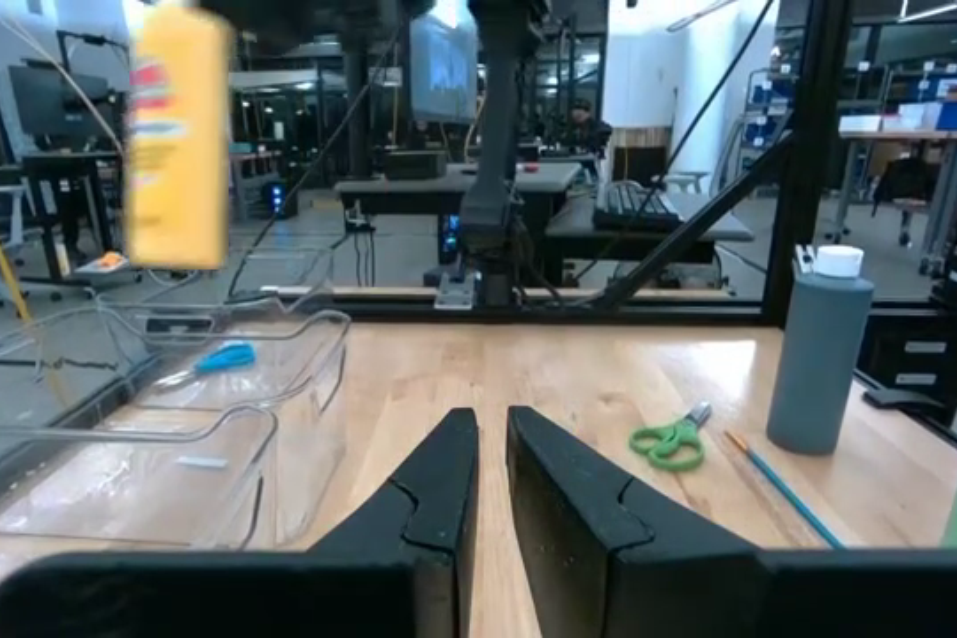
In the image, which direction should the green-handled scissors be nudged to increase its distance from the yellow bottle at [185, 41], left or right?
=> right
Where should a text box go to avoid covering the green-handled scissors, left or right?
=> left
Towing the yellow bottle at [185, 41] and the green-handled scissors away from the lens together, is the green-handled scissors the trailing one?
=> no
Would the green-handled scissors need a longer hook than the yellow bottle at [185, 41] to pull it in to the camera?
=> yes
